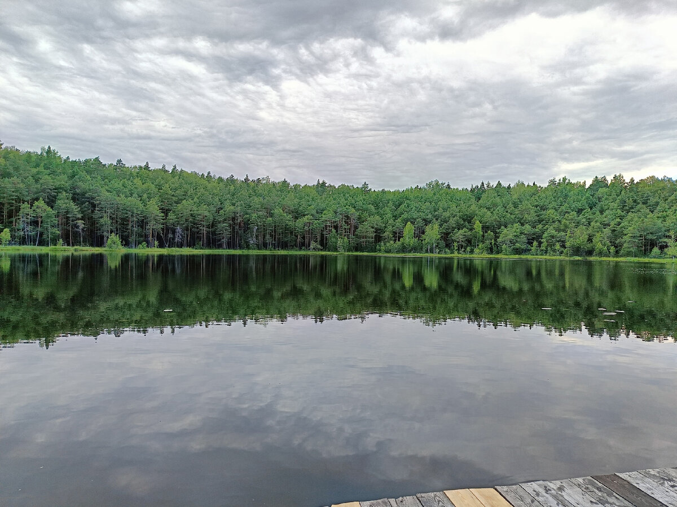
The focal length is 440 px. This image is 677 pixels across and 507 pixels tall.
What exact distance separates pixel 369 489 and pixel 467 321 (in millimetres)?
13377

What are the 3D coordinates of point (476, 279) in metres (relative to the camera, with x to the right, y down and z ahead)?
(12.36, 2.35, 39.31)

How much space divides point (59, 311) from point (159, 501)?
15.1 meters

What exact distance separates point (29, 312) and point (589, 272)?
182 feet

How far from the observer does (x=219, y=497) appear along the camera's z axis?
17.9 ft

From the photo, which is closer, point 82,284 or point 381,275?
point 82,284

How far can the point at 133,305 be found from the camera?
64.5 feet

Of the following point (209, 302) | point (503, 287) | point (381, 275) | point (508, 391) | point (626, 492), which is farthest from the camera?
point (381, 275)

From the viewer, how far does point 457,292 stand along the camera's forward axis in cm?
2889

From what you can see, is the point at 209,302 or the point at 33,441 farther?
the point at 209,302

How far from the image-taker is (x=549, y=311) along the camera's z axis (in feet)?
69.1

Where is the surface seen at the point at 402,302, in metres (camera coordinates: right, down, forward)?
(3.48, 2.65, 23.84)

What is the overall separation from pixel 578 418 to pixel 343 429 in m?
4.40

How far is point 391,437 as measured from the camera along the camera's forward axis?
708 centimetres

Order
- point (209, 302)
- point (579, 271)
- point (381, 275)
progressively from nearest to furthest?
point (209, 302) → point (381, 275) → point (579, 271)

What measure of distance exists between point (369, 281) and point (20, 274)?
2654 centimetres

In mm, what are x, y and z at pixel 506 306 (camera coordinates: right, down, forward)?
(8604, 2733, 22500)

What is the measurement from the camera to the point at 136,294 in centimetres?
2297

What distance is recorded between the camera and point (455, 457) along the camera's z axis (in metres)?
6.53

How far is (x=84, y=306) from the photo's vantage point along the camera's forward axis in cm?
1897

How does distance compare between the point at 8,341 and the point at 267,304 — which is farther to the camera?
the point at 267,304

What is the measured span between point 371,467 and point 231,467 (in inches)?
77.1

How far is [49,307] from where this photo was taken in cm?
1834
